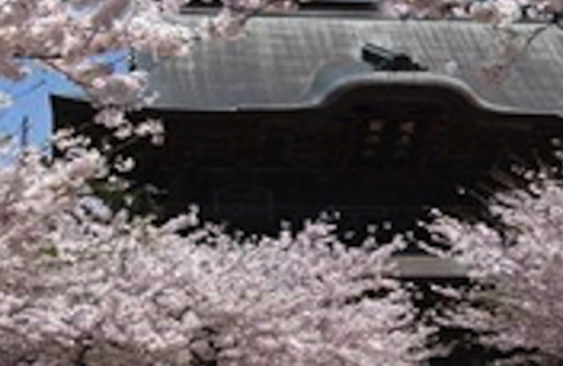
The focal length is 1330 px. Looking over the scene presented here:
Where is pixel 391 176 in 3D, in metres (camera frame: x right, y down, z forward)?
(3.40, -0.20, 41.25)

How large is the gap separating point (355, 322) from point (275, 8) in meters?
22.8

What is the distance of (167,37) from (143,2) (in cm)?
26

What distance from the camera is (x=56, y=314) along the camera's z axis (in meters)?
20.6

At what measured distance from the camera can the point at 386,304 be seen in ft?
105

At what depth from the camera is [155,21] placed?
26.7 feet

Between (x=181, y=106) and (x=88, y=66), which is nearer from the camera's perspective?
(x=88, y=66)

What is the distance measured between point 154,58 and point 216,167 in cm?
3235

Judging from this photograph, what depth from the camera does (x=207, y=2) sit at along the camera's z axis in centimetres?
759

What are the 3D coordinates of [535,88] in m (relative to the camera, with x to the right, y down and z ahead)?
(8.32, -3.12, 43.20)

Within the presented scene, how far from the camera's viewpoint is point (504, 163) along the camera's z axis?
3971 cm

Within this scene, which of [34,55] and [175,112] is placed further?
[175,112]

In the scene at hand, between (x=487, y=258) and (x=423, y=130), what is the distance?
18232 mm

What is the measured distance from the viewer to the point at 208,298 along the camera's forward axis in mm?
24340

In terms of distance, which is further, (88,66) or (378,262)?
(378,262)

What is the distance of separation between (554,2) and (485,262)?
1524cm

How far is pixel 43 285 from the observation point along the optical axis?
44.2 ft

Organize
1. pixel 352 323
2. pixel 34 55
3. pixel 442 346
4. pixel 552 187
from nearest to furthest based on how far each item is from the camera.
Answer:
pixel 34 55, pixel 552 187, pixel 352 323, pixel 442 346

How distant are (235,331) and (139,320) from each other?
4.22 metres

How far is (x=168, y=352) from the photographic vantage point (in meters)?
22.8

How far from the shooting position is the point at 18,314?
19.1 metres

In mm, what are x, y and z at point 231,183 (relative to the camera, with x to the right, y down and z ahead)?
(-1526, 2, 41083)

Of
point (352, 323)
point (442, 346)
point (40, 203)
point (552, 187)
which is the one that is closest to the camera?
point (40, 203)
